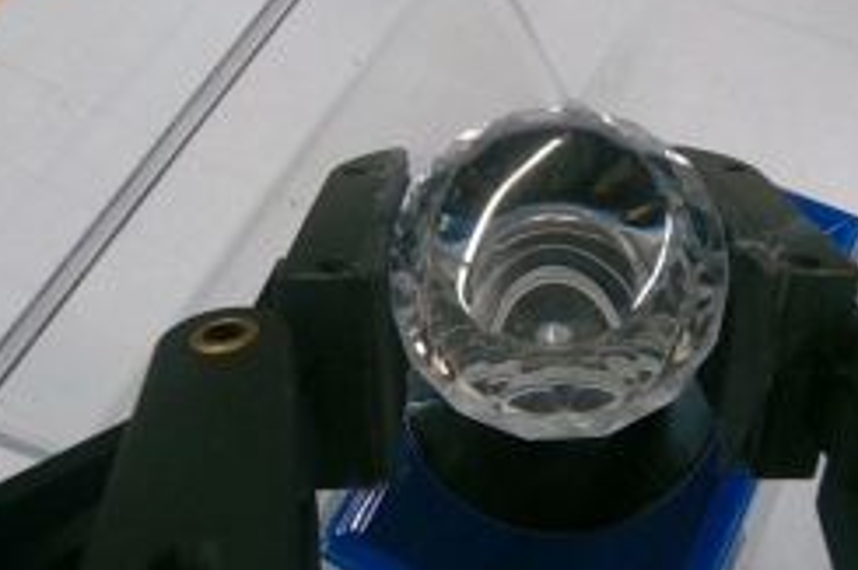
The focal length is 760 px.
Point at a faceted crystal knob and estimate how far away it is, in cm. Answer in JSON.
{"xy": [562, 264], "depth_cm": 9.9}
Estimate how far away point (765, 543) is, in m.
0.18
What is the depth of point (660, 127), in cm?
22.5
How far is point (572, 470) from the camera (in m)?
0.10
